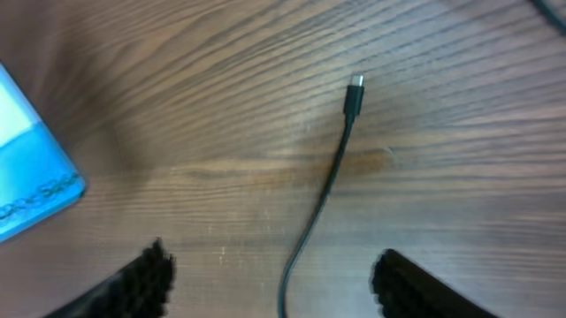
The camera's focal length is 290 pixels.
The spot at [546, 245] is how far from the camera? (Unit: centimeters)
18.4 centimetres.
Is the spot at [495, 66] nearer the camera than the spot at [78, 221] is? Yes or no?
Yes.
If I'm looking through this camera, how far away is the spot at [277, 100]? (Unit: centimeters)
22.4 centimetres.
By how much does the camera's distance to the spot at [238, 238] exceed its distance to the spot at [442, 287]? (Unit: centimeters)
18.9 centimetres.
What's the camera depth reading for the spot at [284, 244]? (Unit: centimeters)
24.3 centimetres.
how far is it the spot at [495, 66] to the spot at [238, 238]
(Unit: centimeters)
22.9 centimetres.
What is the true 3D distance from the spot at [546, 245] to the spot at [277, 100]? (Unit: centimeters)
20.6 centimetres.
